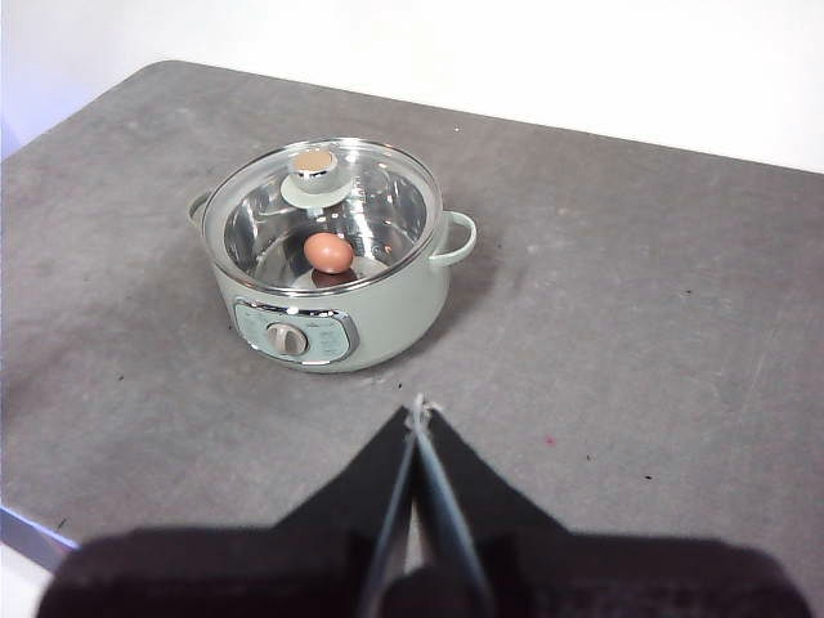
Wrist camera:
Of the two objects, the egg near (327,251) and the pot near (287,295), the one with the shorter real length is the egg.
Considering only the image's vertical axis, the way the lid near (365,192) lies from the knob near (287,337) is up.
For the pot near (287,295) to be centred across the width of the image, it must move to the right.
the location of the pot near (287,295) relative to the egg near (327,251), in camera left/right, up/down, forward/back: 1.8 centimetres left, 4.8 centimetres down and 10.2 centimetres back
